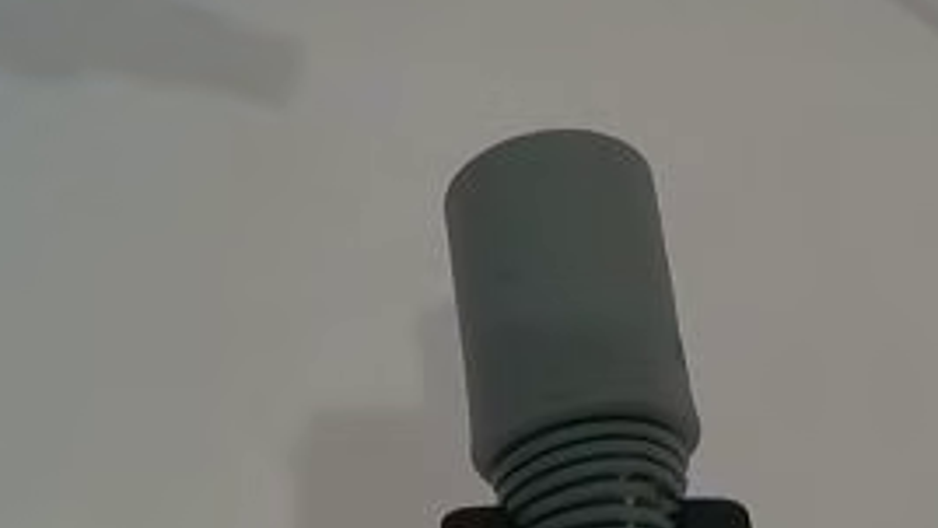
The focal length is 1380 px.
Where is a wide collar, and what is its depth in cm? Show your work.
Position in the image: (572, 295)
Edge pixels: (459, 311), (671, 284)
Size in pixels = sqrt((671 - 459)^2 + (311 - 284)^2) = 214 px
Actual size: about 2.7 cm
Distance from the camera = focal length * actual size / size in pixels = 1380 * 2.7 / 214 = 17.4 cm
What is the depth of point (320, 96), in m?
0.313
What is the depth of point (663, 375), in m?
0.167
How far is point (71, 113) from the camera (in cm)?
29.9
